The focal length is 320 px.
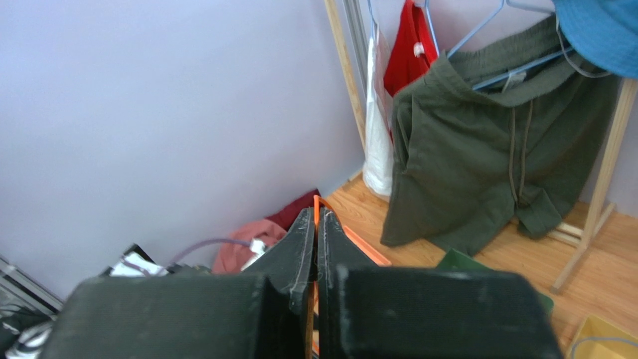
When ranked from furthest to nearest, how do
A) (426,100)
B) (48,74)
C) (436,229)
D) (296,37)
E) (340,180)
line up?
(340,180) → (296,37) → (436,229) → (48,74) → (426,100)

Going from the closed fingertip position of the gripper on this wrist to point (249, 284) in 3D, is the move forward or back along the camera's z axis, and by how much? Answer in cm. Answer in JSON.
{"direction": "back", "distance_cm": 11.4}

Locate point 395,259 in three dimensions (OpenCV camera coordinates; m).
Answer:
(0.195, 0.195, 0.778)

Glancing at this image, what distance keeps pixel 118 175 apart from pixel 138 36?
30.2 cm

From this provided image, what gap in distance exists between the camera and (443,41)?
2.550ft

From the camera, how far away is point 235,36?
773mm

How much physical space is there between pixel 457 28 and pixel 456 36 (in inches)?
0.76

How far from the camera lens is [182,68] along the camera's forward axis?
0.73m

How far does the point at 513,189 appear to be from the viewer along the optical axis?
640mm

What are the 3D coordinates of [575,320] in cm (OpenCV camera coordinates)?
(46.1, 25.2, 56.3)

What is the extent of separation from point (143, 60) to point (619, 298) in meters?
1.02

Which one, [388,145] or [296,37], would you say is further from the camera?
[296,37]

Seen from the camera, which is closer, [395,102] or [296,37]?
[395,102]

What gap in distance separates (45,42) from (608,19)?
0.88 m

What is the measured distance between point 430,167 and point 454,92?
0.14m

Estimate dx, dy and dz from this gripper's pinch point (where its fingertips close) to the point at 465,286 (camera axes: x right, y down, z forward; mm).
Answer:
(16, -6, -117)

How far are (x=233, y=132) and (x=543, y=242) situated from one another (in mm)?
774

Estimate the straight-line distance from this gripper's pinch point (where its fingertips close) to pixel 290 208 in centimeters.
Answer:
82.5

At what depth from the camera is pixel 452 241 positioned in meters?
0.74

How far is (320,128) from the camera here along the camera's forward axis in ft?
3.32

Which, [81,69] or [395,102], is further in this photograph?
[81,69]

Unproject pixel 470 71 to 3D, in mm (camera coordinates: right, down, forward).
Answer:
(265, -182, 544)

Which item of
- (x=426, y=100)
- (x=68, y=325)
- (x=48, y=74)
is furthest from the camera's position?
(x=48, y=74)

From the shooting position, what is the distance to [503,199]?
0.65 m

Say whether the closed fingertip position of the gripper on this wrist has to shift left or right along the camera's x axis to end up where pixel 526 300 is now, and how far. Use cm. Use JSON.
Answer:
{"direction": "right", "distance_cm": 2.2}

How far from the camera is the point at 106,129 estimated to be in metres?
0.68

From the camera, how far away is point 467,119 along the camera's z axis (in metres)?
0.56
